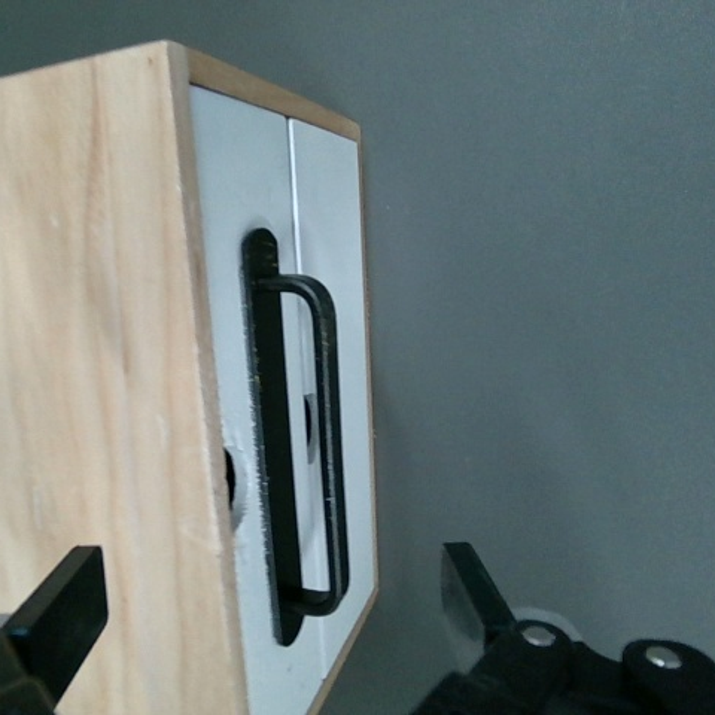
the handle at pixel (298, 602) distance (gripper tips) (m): 0.140
